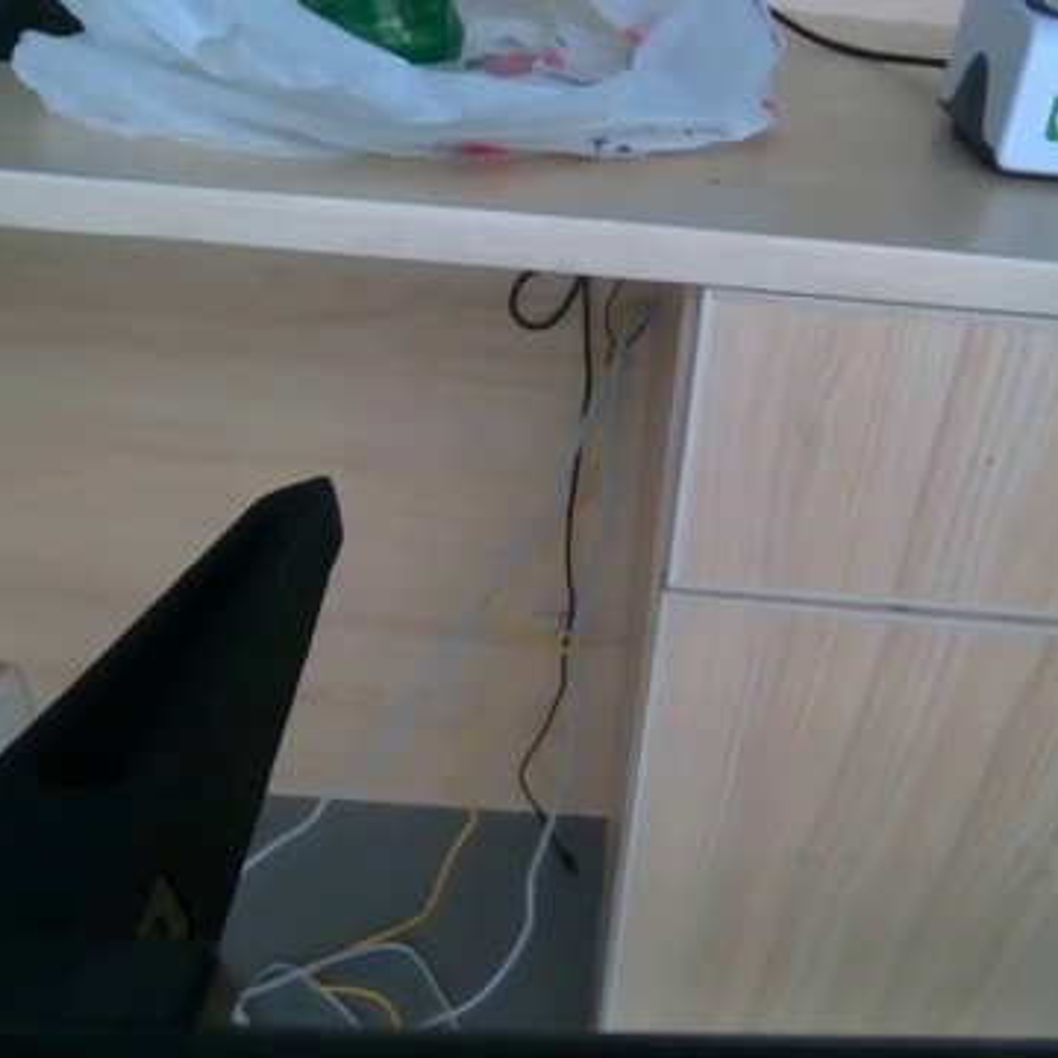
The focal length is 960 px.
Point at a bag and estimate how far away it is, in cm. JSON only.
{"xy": [318, 104], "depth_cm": 30.4}
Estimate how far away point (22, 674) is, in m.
1.089
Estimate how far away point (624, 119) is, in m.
0.327
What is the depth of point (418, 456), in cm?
87.2
